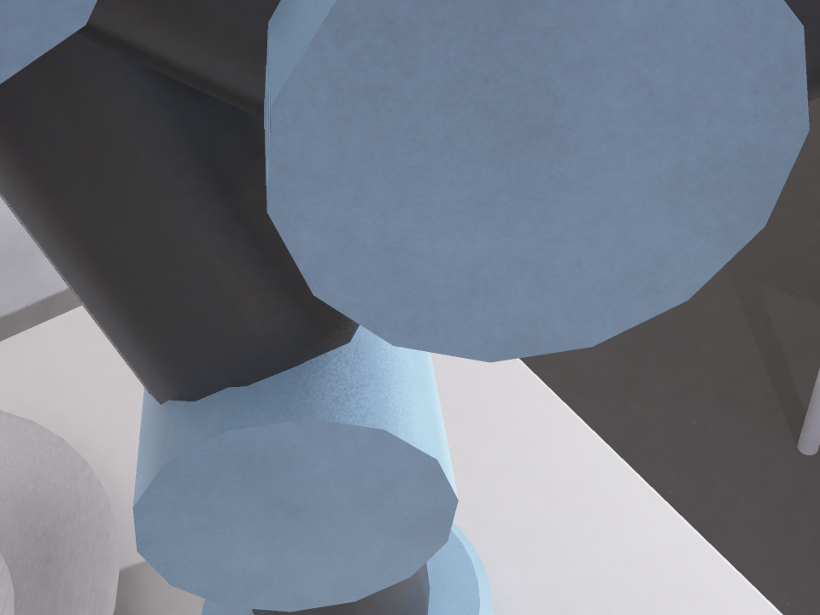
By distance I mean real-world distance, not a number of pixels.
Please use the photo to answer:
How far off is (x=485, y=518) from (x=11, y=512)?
0.191 meters

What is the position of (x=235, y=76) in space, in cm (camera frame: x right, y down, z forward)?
(-2.6, -3.5, 15.2)

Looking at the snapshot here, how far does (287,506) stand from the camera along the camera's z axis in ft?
0.751

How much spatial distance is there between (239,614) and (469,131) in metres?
0.248

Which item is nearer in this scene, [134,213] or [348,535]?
[134,213]

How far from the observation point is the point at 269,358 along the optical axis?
0.707 feet

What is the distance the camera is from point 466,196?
5.50 inches

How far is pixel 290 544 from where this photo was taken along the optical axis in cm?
23.9

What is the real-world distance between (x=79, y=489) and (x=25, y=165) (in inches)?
9.93

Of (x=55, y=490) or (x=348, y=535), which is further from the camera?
(x=55, y=490)

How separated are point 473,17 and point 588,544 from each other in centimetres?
29.7

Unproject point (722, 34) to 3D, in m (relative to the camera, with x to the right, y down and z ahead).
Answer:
(0.039, -0.034, 0.127)

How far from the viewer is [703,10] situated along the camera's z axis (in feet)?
0.408

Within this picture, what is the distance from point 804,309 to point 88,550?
149.1cm

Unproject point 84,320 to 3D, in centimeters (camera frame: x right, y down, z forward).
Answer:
(-16.1, 0.7, 49.9)

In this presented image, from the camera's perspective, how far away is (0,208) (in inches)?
20.92

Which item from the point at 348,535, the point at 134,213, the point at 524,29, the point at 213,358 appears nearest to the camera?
the point at 524,29

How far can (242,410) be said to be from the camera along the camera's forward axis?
21.2 centimetres

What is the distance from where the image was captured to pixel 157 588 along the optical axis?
0.386 metres

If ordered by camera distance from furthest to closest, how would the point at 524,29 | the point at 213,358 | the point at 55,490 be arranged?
the point at 55,490 → the point at 213,358 → the point at 524,29

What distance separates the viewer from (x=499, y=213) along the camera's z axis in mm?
142

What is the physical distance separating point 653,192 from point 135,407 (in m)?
0.355

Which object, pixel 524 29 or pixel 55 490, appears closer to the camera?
pixel 524 29
